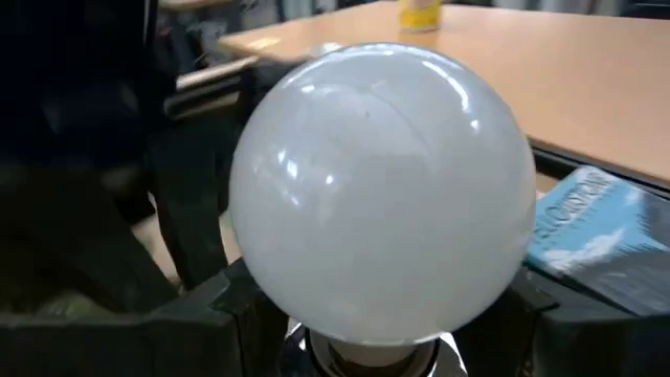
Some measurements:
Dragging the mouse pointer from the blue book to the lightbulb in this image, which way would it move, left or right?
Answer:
Left
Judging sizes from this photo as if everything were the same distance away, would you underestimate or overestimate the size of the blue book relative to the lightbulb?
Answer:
Underestimate
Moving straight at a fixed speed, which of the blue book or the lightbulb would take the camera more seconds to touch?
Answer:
The blue book
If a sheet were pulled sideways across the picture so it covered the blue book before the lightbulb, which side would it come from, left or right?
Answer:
Right
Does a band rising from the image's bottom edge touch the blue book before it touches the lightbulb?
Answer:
Yes
